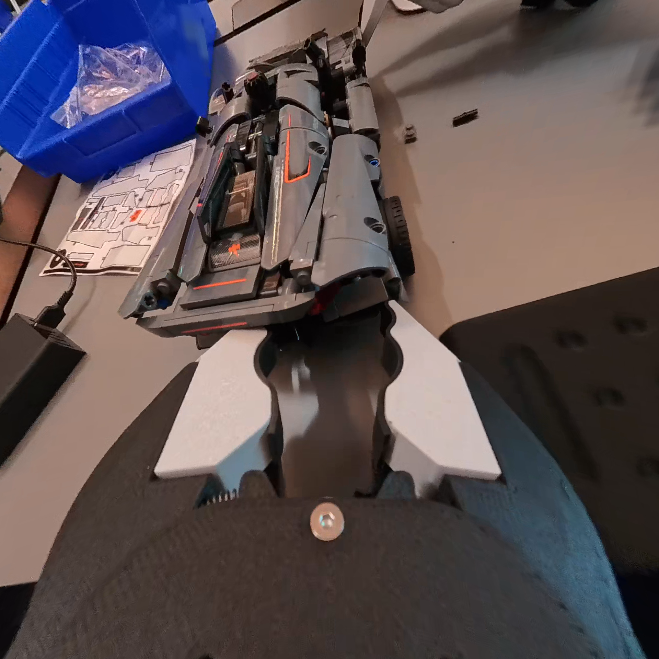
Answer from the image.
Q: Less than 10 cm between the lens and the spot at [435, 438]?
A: yep
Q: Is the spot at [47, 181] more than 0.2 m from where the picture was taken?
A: yep
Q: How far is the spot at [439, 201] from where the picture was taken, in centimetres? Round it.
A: Roughly 18 cm from the viewpoint.
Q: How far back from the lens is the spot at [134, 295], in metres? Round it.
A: 0.12 m or so.
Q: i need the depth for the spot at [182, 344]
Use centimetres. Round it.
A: The spot at [182, 344] sits about 20 cm away.
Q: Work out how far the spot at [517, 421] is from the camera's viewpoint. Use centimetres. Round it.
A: I'd estimate 7 cm.
